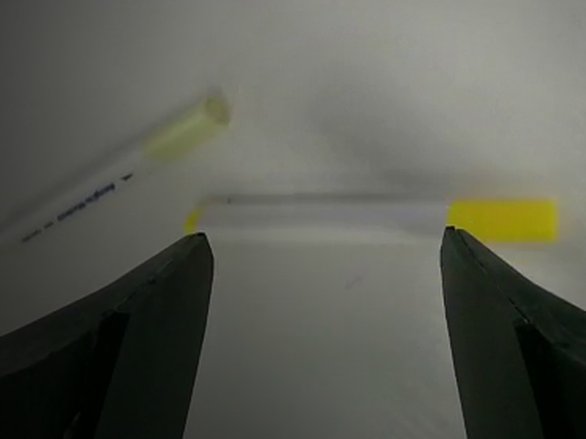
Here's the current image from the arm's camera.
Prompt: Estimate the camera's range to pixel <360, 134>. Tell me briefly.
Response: About 195 mm.

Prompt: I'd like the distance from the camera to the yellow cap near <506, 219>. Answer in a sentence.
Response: It's about 175 mm away.

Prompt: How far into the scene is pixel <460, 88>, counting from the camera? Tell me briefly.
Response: Roughly 178 mm from the viewpoint.

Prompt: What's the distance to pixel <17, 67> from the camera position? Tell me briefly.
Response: Maybe 247 mm.

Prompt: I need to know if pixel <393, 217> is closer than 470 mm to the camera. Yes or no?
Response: Yes

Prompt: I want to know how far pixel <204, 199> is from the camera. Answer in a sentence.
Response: It's about 226 mm away.

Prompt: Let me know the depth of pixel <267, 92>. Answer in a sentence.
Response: I'd say 205 mm.

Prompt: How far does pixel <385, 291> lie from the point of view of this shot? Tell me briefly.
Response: About 205 mm.

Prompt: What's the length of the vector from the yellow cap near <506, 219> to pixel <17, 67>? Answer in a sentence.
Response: The distance is about 192 mm.

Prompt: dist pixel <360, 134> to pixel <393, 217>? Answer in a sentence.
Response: My estimate is 28 mm.

